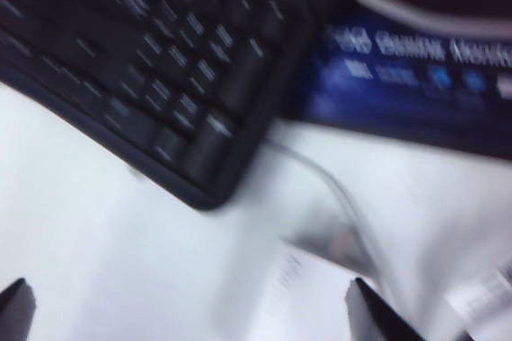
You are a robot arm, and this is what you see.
Q1. The gripper should point straight at the white block at (x=299, y=291). How far must it move in each in-plane direction? Report lengths in mm. Digits only. Use signs: + is right and up.
A1. (38, -70)

Q2. Report the distance the white block at (x=299, y=291) lies ahead of the fingertips along the gripper's heading. Report lengths in mm. Digits only.
A2. 50

